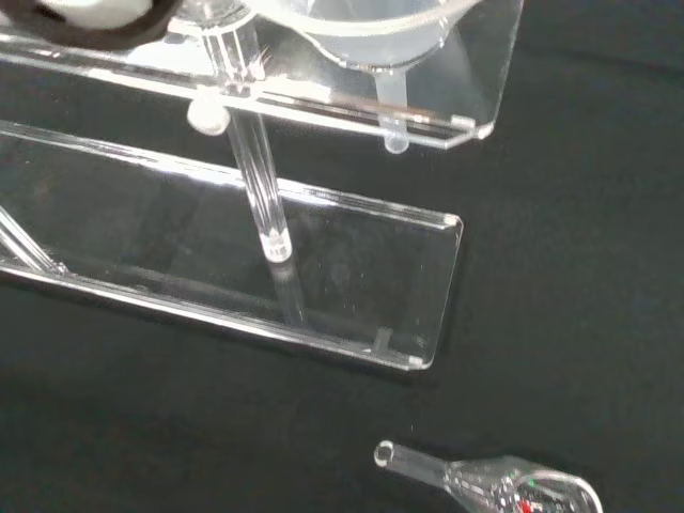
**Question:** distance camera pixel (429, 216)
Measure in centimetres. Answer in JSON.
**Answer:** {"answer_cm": 39.1}

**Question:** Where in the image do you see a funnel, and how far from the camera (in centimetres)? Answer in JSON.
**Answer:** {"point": [353, 28], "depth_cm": 19.8}

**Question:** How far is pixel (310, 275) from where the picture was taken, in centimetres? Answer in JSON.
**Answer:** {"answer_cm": 37.4}

